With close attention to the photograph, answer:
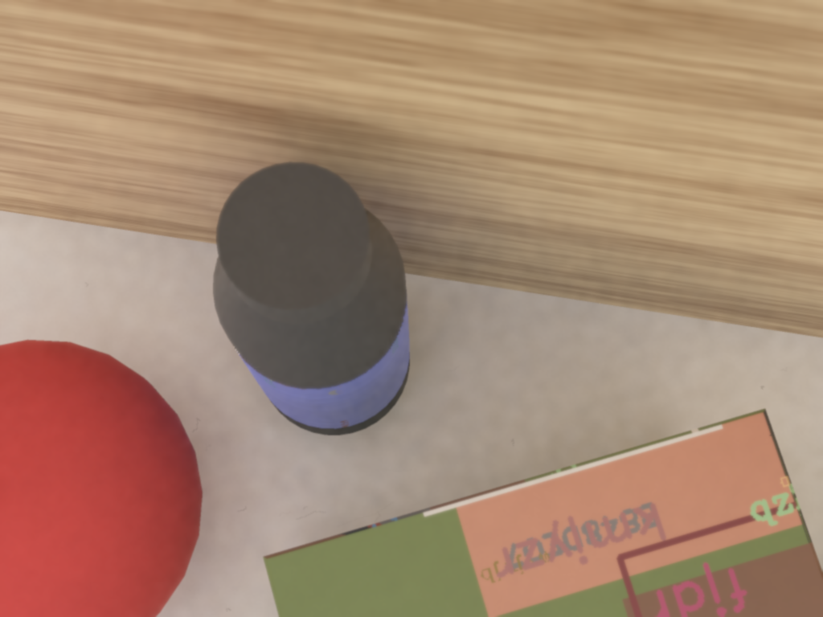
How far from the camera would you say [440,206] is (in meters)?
0.348

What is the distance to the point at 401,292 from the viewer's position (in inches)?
12.57

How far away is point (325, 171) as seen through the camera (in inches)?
11.23

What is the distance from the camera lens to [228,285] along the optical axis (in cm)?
30.6

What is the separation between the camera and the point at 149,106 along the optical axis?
12.20 inches

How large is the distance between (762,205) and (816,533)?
0.430 ft

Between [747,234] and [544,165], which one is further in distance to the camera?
[747,234]

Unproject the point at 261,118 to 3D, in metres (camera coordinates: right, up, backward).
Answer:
(-0.032, 0.040, -0.306)

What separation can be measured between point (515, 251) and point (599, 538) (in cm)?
8.6

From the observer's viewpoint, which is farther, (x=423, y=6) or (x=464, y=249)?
(x=464, y=249)

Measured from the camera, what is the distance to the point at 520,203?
33.5 cm

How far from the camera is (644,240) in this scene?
34.8cm

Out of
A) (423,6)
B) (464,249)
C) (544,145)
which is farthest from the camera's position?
(464,249)

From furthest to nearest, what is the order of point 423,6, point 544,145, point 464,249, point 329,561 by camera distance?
point 464,249, point 329,561, point 544,145, point 423,6

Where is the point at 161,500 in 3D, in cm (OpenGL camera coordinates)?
(-6.0, -4.6, -34.6)

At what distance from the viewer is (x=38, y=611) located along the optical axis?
33.2cm

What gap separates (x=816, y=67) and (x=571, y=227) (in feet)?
0.381

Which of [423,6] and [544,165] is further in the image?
[544,165]

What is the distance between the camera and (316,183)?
28.5cm

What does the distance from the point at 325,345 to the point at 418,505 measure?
0.111m

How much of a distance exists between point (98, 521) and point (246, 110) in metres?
0.103

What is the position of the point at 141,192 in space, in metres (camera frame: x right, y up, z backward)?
(-0.071, 0.030, -0.379)

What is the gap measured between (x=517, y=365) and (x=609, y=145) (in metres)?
0.134
